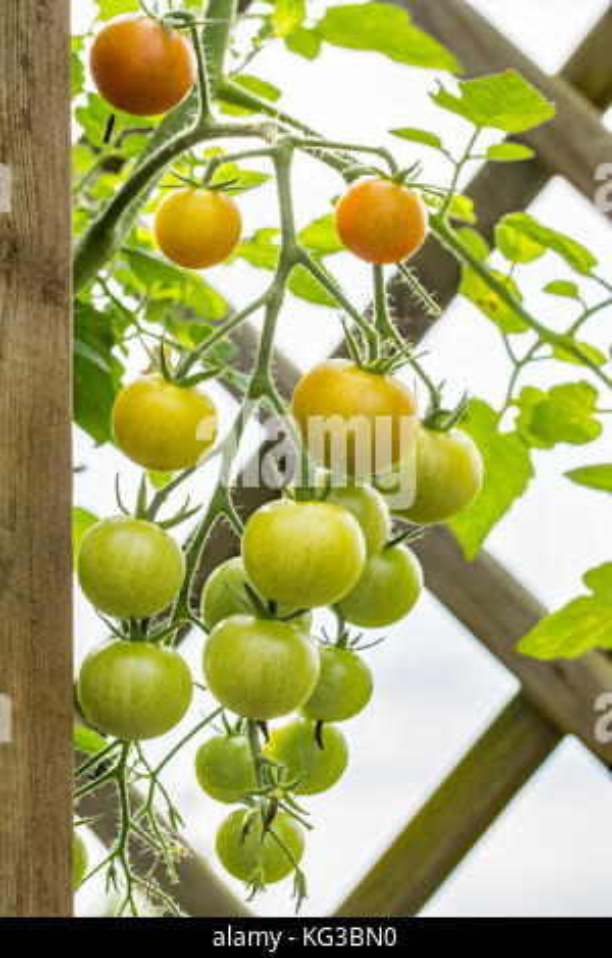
How far does the surface at (515, 475) lie from the point of view of this shot?
A: 0.28 metres B: 0.55 metres C: 0.14 metres
Answer: B: 0.55 metres
Checking: how far is the serrated green leaf at pixel (494, 475) from my camera right now?
A: 1.09 metres B: 0.77 metres C: 0.55 metres
Answer: C: 0.55 metres
If I'm looking through this camera, how far away is the cluster of tomatoes?
A: 0.19 metres B: 0.78 metres C: 0.38 metres
Answer: C: 0.38 metres
Find the depth of the yellow-green tomato at pixel (302, 553).
A: 0.18 metres B: 0.38 metres C: 0.80 metres
Answer: B: 0.38 metres
What's the distance from my viewpoint to the surface at (23, 331)?
A: 0.71 metres B: 0.39 metres C: 1.29 metres
Answer: B: 0.39 metres
Compute the norm of the vector from the serrated green leaf at pixel (494, 475) to the surface at (39, 547).
A: 0.09 metres B: 0.21 metres
Answer: B: 0.21 metres
